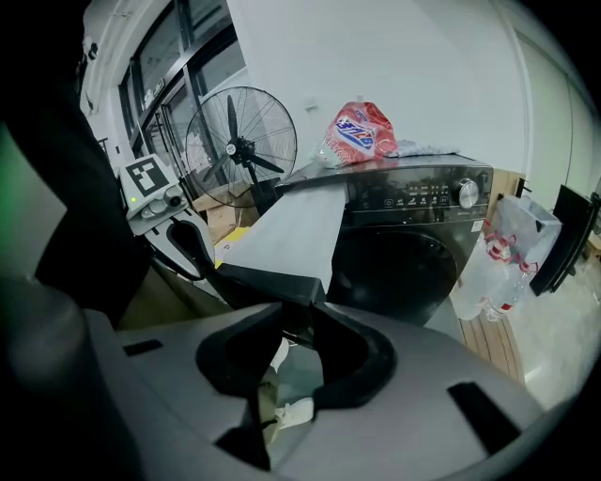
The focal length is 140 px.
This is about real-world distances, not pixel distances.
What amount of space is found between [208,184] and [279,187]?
201.3 centimetres

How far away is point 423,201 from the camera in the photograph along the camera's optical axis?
25.4 cm

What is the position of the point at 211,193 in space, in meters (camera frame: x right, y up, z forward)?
(-0.912, 0.448, 1.290)

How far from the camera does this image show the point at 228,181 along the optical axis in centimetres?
164.9

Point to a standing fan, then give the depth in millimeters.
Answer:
[239, 142], 754 millimeters

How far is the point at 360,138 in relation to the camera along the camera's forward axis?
1.111 ft

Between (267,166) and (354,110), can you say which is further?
(267,166)

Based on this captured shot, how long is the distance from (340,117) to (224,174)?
67.86 inches

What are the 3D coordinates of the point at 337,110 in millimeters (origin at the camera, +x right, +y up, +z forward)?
(248, 837, 739)

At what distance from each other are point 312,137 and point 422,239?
3.197 feet

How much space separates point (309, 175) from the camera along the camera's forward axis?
15.29 inches

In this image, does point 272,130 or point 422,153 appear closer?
point 422,153

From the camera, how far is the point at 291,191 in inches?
15.28

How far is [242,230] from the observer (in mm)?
960

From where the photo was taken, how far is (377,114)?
1.042 ft

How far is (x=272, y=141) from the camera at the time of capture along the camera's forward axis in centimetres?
78.5

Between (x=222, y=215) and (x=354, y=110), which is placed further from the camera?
(x=222, y=215)

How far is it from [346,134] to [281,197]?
0.270 metres
